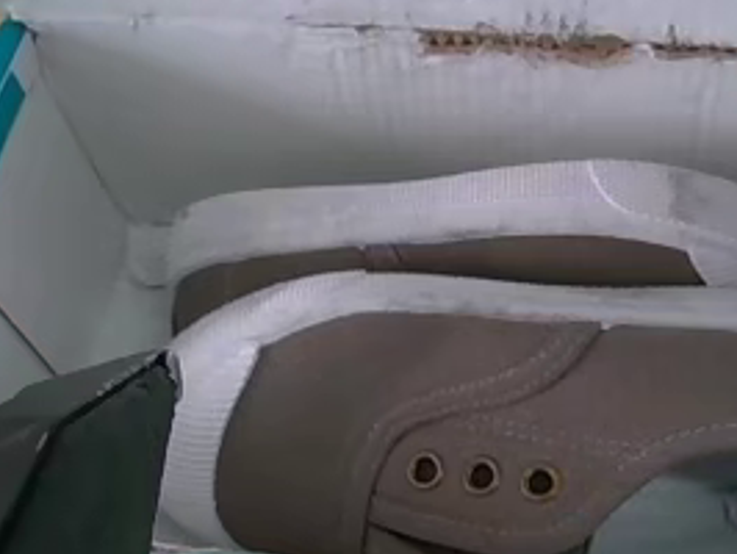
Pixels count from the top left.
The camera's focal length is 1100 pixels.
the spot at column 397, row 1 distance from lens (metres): 0.241
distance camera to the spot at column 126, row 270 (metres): 0.305
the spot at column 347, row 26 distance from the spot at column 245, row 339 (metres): 0.075
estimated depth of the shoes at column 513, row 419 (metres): 0.213
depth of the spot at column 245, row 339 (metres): 0.229
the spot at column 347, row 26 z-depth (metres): 0.250
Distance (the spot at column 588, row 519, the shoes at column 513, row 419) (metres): 0.024
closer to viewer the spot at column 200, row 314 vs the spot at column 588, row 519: spot at column 588, row 519
